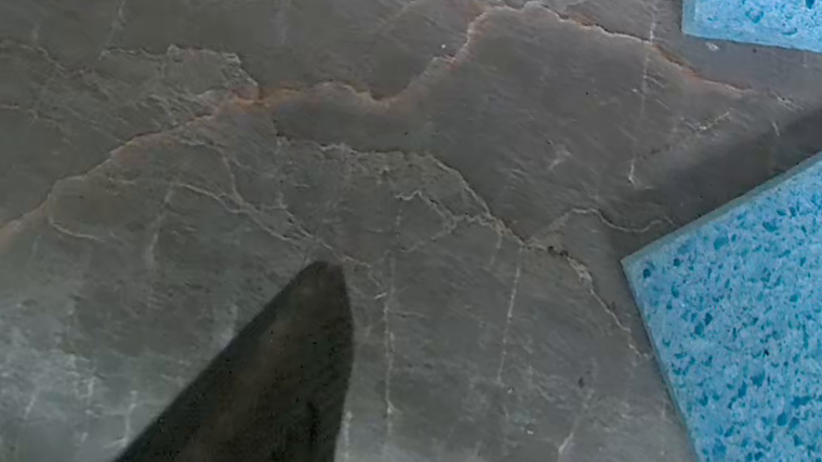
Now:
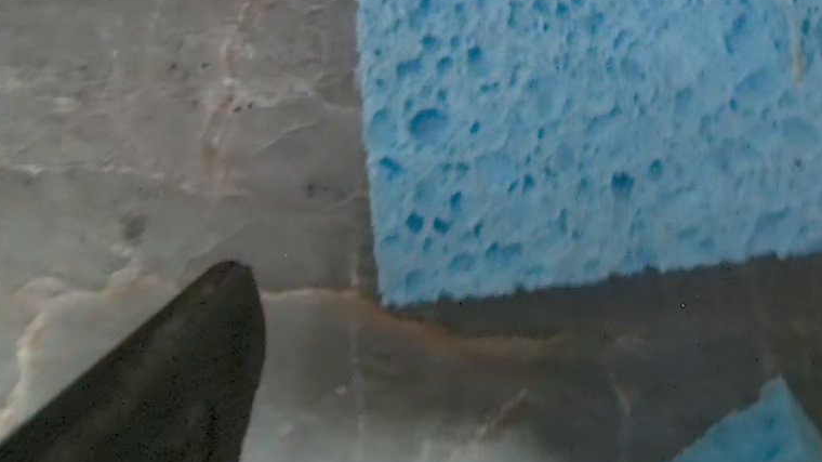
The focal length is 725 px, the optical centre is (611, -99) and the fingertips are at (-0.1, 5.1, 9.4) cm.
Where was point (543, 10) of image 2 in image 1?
out of view
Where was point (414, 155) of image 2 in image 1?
out of view
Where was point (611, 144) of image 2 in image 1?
out of view
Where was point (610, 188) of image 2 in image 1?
[804, 0]
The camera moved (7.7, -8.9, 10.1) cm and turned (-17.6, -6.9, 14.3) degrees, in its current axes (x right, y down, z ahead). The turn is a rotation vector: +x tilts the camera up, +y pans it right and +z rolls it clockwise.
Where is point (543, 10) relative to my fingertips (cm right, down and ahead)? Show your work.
In image 1: out of view, so can't triangulate
Estimated depth ≈ 9.8 cm
Right of the camera = (x − centre x) × depth / focal length = (543 − 611) × 9.8 / 725 = -0.9 cm
Down from the camera = (y − centre y) × depth / focal length = (10 − (-99)) × 9.8 / 725 = 1.5 cm
From the fingertips = (right, down, depth) − fingertips = (-0.9, 1.5, 9.8) − (-0.1, 5.1, 9.4) = (-0.8, -3.6, 0.4) cm
Would closing now pinch that exact spot? no
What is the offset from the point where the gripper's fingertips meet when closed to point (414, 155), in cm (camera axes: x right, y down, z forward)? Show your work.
In image 1: out of view, so can't triangulate
Estimated depth ≈ 9.7 cm
Right of the camera ≈ -2.6 cm
Down from the camera ≈ 3.2 cm
From the fingertips = (right, down, depth) − fingertips = (-2.6, 3.2, 9.7) − (-0.1, 5.1, 9.4) = (-2.5, -1.9, 0.3) cm
Would closing now pinch that exact spot? maybe
